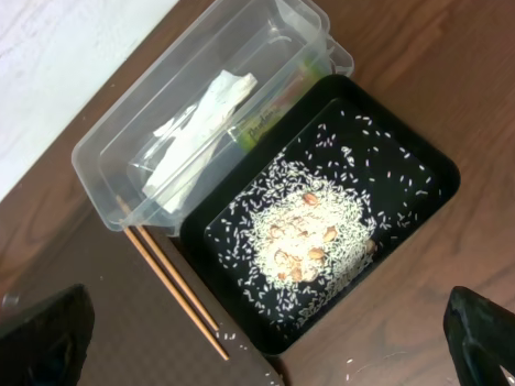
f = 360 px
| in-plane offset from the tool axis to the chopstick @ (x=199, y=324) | left by 8 cm; down by 26 cm |
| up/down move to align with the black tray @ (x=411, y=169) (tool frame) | down by 7 cm |
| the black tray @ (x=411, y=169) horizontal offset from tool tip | right by 16 cm |
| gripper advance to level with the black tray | 29 cm |
